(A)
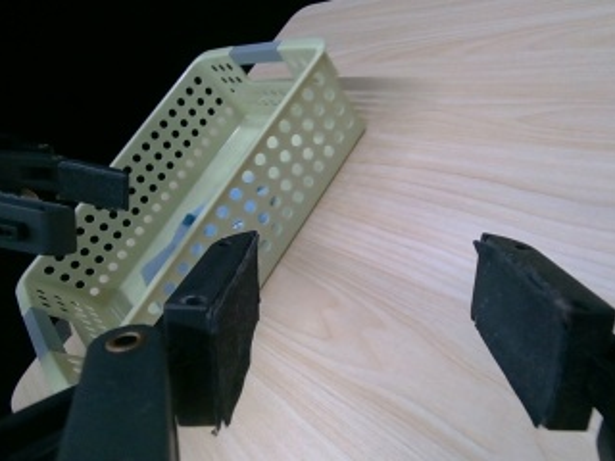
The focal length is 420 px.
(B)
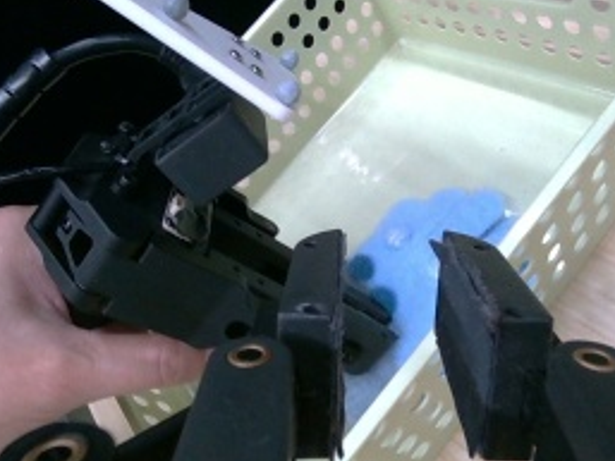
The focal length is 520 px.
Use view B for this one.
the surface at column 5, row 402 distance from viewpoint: 15.6 centimeters
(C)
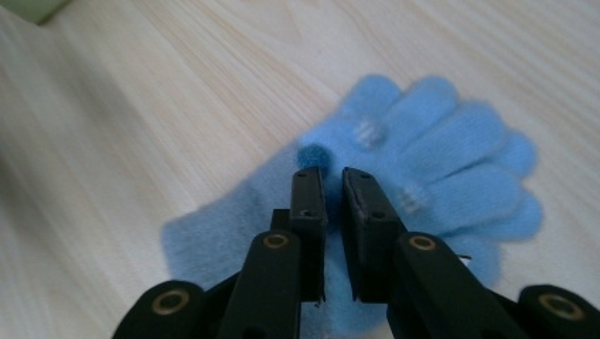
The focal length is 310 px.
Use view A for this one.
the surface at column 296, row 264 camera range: 31.8 centimeters
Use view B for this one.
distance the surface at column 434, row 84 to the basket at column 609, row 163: 15.2 centimeters
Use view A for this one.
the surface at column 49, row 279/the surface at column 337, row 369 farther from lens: The surface at column 49, row 279
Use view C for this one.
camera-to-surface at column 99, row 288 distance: 14.1 centimeters
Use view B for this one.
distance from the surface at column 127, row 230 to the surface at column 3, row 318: 5.0 centimeters
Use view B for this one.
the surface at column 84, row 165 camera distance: 15.2 centimeters
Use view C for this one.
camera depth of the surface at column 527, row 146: 12.4 centimeters
